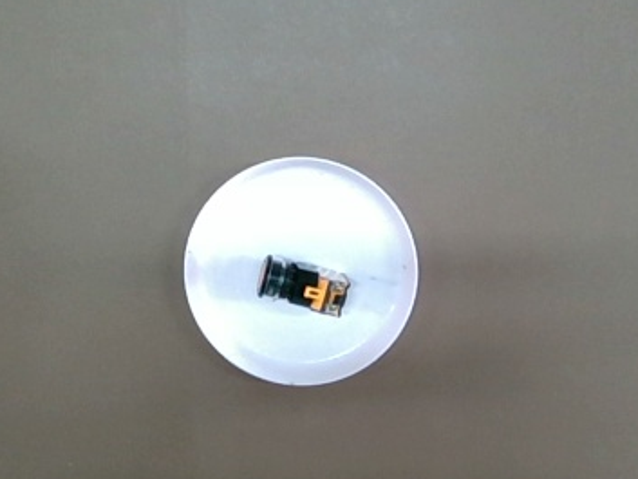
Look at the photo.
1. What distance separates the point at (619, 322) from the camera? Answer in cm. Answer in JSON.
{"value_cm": 57.8}
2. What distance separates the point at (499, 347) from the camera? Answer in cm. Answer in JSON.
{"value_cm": 58.3}
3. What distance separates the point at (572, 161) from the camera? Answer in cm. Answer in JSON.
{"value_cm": 55.9}
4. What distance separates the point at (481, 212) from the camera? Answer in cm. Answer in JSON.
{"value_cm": 56.7}
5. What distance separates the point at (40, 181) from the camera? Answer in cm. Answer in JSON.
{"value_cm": 56.8}
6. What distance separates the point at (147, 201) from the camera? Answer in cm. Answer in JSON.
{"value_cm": 57.0}
